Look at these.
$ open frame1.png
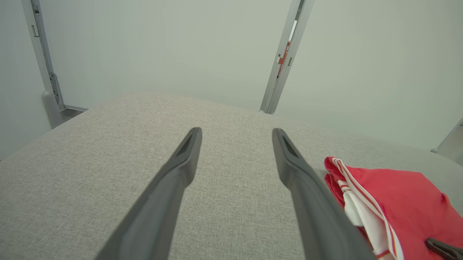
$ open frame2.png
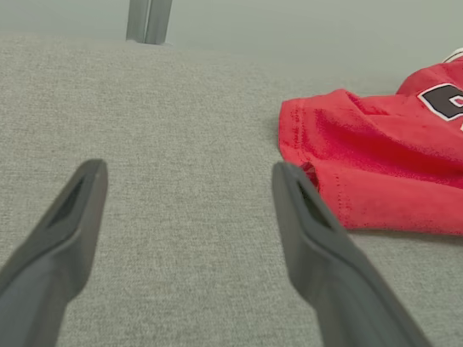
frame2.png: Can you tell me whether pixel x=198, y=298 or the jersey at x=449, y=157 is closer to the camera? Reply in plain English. Closer: pixel x=198, y=298
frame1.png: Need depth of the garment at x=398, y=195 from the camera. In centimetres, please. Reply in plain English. 24.5 cm or so.
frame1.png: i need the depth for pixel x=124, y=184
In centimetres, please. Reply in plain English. Looks like 22.1 cm.
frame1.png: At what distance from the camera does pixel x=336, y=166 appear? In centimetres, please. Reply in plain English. I'd estimate 27.2 cm.
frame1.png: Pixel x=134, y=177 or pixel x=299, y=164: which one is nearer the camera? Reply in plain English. It looks like pixel x=299, y=164 is nearer.
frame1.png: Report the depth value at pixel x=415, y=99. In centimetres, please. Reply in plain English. It's about 78.2 cm away.
